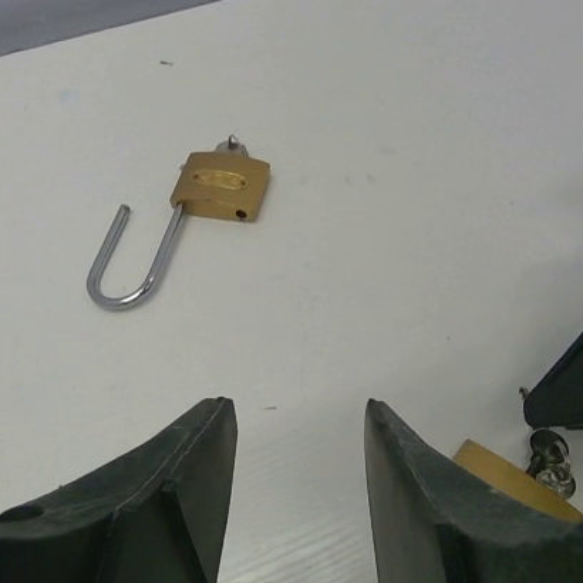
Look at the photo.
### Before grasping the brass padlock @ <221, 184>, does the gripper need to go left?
Yes.

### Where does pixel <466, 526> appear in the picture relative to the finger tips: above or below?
Below.

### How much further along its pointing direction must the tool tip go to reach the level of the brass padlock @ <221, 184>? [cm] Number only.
22.9

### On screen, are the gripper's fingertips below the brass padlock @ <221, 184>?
Yes.

